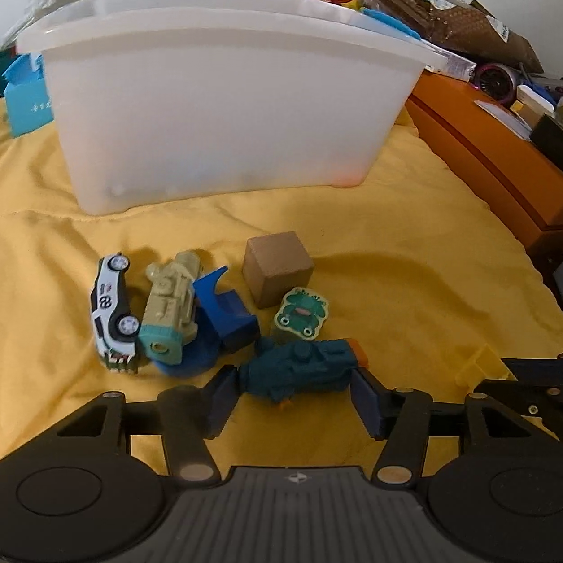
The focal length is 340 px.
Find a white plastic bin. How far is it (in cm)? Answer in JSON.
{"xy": [178, 92], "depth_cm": 14.7}
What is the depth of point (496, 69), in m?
0.344
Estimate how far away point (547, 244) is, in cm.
28.1
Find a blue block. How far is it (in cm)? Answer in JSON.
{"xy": [236, 327], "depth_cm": 14.6}
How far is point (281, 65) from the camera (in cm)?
15.3
